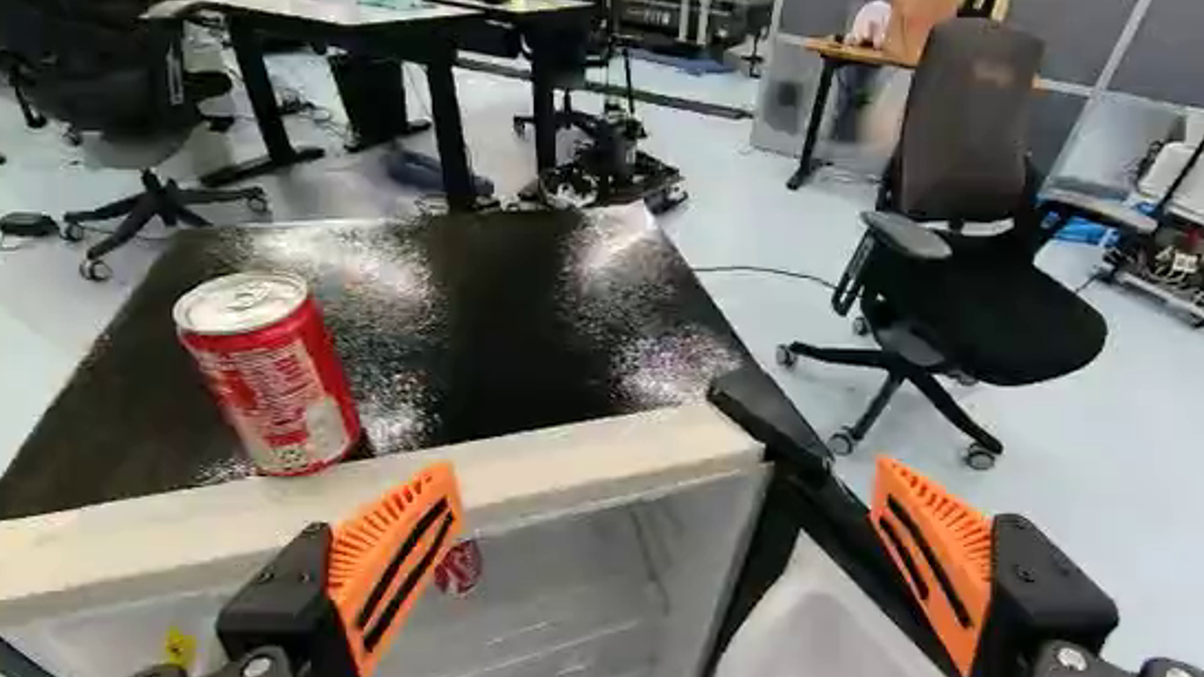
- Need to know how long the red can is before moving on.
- about 0.11 m
